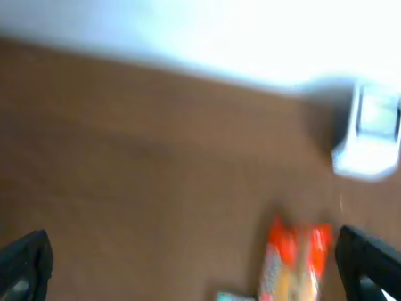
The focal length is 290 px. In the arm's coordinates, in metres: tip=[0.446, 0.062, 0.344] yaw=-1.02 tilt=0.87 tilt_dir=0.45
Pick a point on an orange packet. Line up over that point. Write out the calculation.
Orange packet: at (298, 256)
Where the gripper would land: (164, 261)
Gap right in the image ≈ 0.182 m
Gap up in the image ≈ 0.007 m
Image right, in the arm's axes = (cos(yaw), sin(yaw)) = (cos(-1.02), sin(-1.02)) = (0.523, -0.852)
Image up, in the arm's axes = (-sin(yaw), cos(yaw)) = (0.852, 0.523)
Move = gap right · image right + gap up · image up = 0.182 · (0.523, -0.852) + 0.007 · (0.852, 0.523) = (0.101, -0.151) m
Target = tip + move = (0.446, 0.062) + (0.101, -0.151) = (0.547, -0.089) m
Length of the move = √(0.101² + (-0.151)²) = 0.182 m
Lined up to begin with (within 0.02 m)? 0.182 ≥ 0.02, so no
